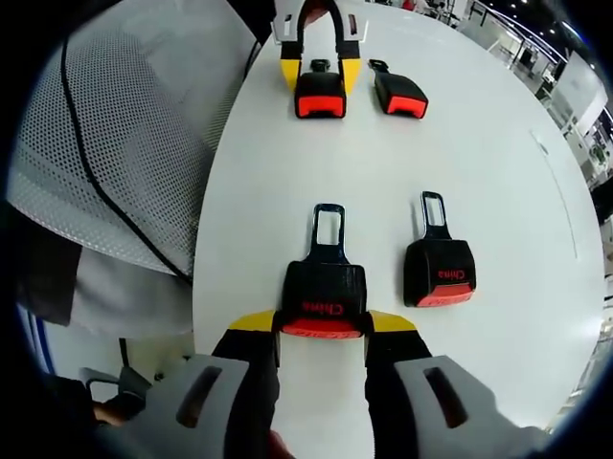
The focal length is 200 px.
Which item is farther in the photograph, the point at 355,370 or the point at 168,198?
the point at 168,198

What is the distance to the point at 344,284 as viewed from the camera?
0.124 metres

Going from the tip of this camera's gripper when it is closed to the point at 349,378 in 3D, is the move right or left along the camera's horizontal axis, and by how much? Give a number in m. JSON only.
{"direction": "right", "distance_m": 0.022}

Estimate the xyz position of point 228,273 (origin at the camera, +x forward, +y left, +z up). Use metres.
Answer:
(0.142, 0.064, -0.033)

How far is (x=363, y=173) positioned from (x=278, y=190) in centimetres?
7.5

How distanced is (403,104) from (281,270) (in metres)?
0.208

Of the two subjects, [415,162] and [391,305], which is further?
[415,162]

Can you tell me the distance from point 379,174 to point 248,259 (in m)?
0.132

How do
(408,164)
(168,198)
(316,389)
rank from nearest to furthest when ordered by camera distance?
(316,389) < (168,198) < (408,164)

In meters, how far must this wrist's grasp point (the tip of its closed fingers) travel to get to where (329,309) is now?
0.018

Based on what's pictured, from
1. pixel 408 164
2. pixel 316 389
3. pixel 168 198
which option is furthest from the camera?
pixel 408 164

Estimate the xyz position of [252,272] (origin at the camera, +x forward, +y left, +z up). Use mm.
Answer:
(142, 44, -31)

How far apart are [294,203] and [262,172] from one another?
4.3cm

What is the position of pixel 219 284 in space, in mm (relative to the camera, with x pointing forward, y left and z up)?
(139, 70, -41)

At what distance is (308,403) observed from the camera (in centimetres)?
10.8

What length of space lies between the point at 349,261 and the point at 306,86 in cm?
17.4

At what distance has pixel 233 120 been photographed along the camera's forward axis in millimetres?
200

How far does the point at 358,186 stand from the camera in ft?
0.544

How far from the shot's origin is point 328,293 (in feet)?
0.397

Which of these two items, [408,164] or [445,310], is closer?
[445,310]

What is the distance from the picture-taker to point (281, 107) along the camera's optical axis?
204 mm

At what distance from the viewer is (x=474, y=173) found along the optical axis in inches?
6.93

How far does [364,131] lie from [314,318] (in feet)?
0.592

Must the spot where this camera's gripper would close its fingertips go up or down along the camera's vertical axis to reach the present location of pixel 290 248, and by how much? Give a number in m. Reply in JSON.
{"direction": "up", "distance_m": 0.048}

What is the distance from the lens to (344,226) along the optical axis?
0.147 m

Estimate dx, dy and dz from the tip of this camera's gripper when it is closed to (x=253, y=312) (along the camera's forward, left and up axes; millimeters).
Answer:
(7, 46, 3)

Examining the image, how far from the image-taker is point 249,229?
0.153 metres
